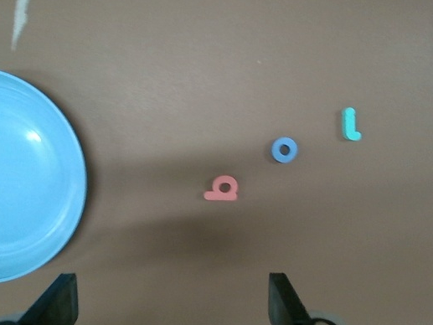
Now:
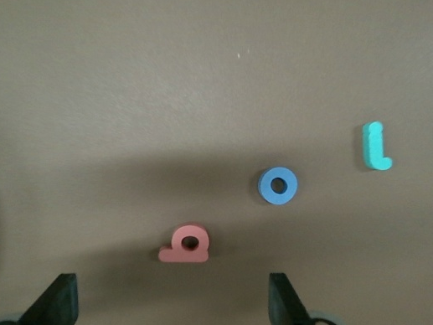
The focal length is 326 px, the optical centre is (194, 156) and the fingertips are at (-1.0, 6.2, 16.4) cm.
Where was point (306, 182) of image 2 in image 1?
[303, 148]
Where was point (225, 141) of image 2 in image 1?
[248, 119]
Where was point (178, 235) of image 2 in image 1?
[217, 182]
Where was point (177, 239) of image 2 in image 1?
[216, 184]
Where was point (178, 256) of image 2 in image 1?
[217, 196]
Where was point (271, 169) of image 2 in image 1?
[280, 139]
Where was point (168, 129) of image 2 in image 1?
[211, 111]
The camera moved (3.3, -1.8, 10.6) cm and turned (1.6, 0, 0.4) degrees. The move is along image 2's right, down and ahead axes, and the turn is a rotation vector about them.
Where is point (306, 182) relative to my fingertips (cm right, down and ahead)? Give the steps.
In image 1: (303, 148)
Lens distortion: small
With the camera's turn undone = (303, 148) rotated by (-1.6, 0, -0.4) degrees = (303, 156)
Shift in y = 156 - 182 = -26 px
Pixels from centre = 156 - 156 = 0 px
Depth = (focal length * move down - pixels from centre * move ahead) / shift = (326 * (-1.8) - 0 * 10.6) / (-26) = (-586.8 - 0) / (-26) = -586.8 / (-26) = 22.6 cm
Right of the camera = (x - centre x) * depth / focal length = (306 - 194) * 22.6 / 326 = 7.8 cm
Down from the camera = (y - centre y) * depth / focal length = (182 - 156) * 22.6 / 326 = 1.8 cm
Offset = (right, down, depth) - fingertips = (7.8, 1.8, 22.6) - (-1.0, 6.2, 16.4) = (8.8, -4.4, 6.2) cm
Between the fingers? no
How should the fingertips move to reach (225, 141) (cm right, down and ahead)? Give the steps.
In image 1: (248, 119)
Lens distortion: small
With the camera's turn undone = (248, 119) rotated by (-1.6, 0, -0.4) degrees = (248, 128)
Shift in x = 248 - 225 = 23 px
Pixels from centre = 248 - 194 = 54 px
Depth = (focal length * move right - pixels from centre * move ahead) / shift = (326 * 3.3 - 54 * 10.6) / 23 = (1075.8 - 572.4) / 23 = 503.4 / 23 = 21.9 cm
Right of the camera = (x - centre x) * depth / focal length = (225 - 194) * 21.9 / 326 = 2.1 cm
Down from the camera = (y - centre y) * depth / focal length = (141 - 156) * 21.9 / 326 = -1.0 cm
Offset = (right, down, depth) - fingertips = (2.1, -1.0, 21.9) - (-1.0, 6.2, 16.4) = (3.1, -7.2, 5.5) cm
Between the fingers? no
